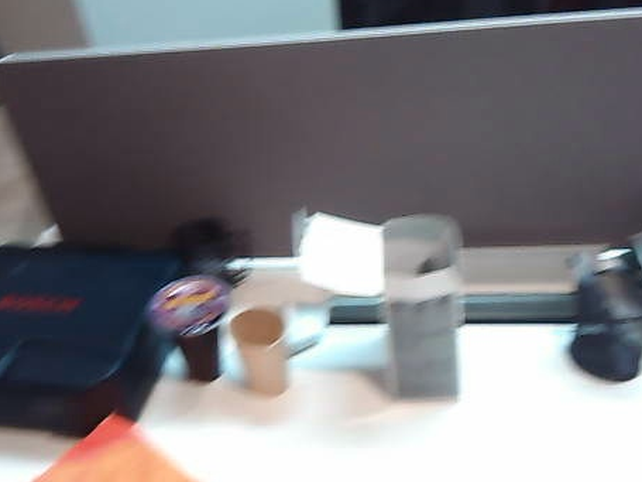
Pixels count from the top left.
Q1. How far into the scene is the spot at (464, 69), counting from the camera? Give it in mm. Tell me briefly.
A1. 773 mm.

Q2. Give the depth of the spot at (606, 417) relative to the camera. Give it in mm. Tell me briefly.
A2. I'd estimate 697 mm.

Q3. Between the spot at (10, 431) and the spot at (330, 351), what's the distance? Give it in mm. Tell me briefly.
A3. I'd say 402 mm.

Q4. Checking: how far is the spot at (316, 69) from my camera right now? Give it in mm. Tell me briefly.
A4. About 789 mm from the camera.

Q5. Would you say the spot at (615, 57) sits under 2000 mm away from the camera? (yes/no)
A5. Yes.

